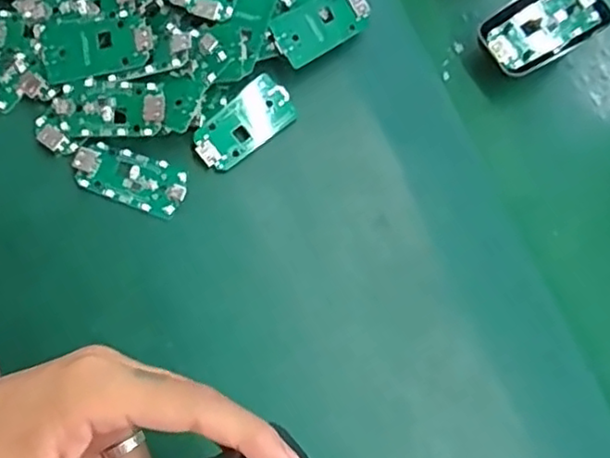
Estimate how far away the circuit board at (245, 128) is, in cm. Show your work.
Edges: (198, 157), (286, 89)
Actual span: about 6.4 cm
Span in pixels = sqrt((286 - 198)^2 + (157 - 89)^2) = 111 px
Focal length: about 630 px
Depth = focal length * actual span / span in pixels = 630 * 6.4 / 111 = 36.3 cm
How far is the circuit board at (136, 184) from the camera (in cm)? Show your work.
Edges: (73, 155), (186, 196)
Actual span: about 6.8 cm
Span in pixels = sqrt((186 - 73)^2 + (196 - 155)^2) = 120 px
Depth = focal length * actual span / span in pixels = 630 * 6.8 / 120 = 35.7 cm
